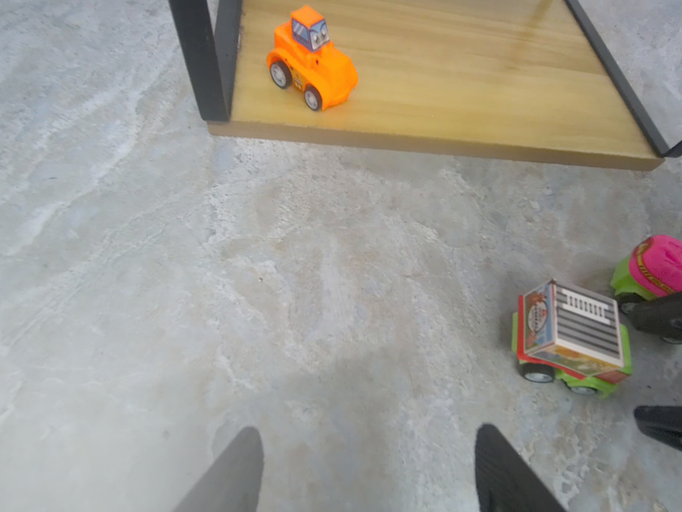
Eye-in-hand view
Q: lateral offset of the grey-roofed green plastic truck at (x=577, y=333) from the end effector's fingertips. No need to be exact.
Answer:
Right: 8 centimetres
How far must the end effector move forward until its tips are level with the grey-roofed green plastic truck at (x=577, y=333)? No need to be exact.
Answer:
~4 centimetres
